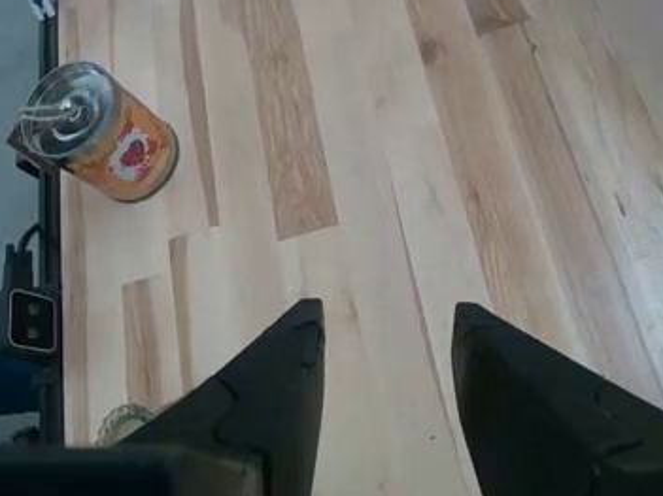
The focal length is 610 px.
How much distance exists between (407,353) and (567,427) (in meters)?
0.337

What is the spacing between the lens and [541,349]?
84 mm

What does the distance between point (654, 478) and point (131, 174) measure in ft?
1.482

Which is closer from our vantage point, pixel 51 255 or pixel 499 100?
pixel 499 100

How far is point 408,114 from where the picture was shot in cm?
44.8

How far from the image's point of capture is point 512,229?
1.315 ft

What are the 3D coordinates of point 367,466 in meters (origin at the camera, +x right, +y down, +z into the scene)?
(0.022, 0.135, 0.383)

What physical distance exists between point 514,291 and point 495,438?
1.043 ft

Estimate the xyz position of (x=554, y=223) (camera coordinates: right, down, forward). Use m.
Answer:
(0.144, -0.016, 0.394)

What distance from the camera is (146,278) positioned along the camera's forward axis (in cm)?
46.9

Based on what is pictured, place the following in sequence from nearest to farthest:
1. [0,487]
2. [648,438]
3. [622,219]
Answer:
[0,487] < [648,438] < [622,219]

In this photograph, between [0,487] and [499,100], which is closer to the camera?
[0,487]

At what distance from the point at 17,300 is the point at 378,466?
0.278m

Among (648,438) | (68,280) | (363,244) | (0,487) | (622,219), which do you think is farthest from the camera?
(68,280)

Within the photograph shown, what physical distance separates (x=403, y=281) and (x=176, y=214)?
0.619 feet

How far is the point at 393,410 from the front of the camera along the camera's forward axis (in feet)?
1.274

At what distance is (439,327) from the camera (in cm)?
39.6

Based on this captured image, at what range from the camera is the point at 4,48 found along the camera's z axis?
1.899 metres

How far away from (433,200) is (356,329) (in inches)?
4.04

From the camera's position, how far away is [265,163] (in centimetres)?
46.9

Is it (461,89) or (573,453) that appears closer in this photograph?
(573,453)

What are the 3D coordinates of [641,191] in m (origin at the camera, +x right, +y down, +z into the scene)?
(0.196, -0.036, 0.384)

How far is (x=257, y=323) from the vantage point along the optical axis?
1.416 ft
